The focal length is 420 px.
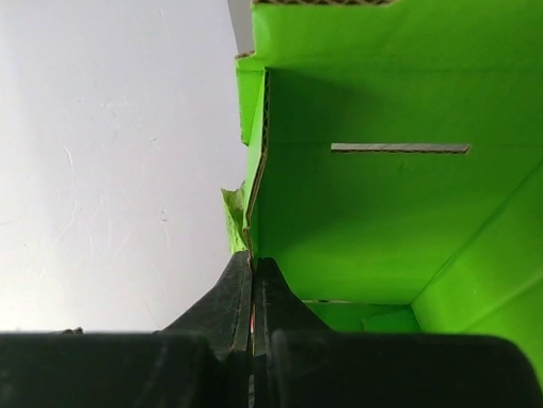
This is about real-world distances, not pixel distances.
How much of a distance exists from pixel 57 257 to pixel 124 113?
0.814 feet

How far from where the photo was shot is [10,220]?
2.063 feet

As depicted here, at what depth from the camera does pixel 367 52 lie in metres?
0.093

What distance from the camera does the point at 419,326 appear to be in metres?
0.199

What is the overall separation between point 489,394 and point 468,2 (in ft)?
0.247

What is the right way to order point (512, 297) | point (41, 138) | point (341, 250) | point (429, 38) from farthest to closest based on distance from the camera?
point (41, 138), point (341, 250), point (512, 297), point (429, 38)

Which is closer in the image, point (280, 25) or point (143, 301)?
point (280, 25)

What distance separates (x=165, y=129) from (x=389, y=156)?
0.586 m

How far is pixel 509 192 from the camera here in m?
0.127

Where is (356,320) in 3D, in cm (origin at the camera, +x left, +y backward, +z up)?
(-4.1, -20.2, -5.7)

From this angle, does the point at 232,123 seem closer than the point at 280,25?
No

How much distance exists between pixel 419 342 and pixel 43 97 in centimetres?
72.5

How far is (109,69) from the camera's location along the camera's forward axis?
650mm

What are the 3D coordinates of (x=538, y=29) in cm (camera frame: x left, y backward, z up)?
(-5.3, -8.5, 3.5)

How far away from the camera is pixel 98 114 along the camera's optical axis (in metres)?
0.647

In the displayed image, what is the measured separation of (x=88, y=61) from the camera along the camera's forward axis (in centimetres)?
64.6

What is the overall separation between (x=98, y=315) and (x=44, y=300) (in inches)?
3.39

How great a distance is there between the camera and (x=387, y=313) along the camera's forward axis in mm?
205

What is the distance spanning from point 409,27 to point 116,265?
639mm

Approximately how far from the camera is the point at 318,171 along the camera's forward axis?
0.127 m

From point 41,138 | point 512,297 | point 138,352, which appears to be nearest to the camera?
point 138,352

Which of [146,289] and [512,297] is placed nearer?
[512,297]

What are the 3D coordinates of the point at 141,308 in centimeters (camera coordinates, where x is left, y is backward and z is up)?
(20.7, -65.4, -16.6)
